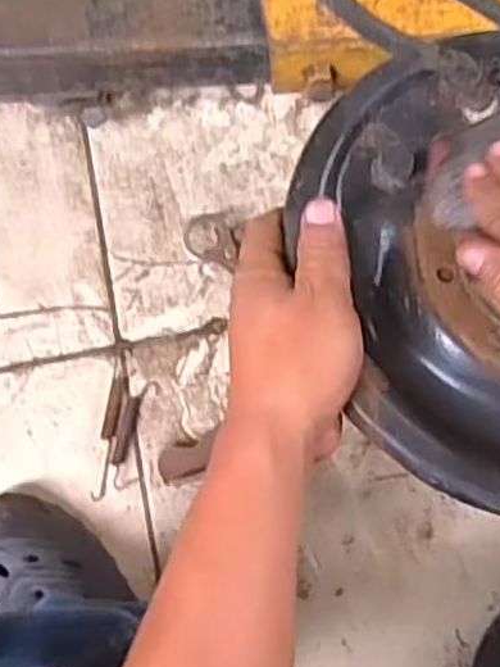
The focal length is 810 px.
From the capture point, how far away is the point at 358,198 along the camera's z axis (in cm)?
42.5

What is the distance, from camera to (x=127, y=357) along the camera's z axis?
0.73 metres

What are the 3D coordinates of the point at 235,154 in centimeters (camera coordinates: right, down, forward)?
(-1.2, -16.6, 76.3)

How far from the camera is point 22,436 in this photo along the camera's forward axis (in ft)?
2.38

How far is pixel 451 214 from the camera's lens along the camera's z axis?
1.380 ft

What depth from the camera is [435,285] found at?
41.2 cm

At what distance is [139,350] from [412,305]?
1.216ft

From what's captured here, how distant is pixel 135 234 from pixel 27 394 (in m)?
0.17

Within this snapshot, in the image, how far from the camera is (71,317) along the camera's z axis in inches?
29.40

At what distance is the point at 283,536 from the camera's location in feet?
1.09

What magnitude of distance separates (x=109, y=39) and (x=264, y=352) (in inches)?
14.25

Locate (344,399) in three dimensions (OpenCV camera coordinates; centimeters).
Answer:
(4.3, 3.0, 36.3)

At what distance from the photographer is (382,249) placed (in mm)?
421

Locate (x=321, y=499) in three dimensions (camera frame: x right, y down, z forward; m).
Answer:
(0.062, 0.143, 0.695)

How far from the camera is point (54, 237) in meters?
0.76
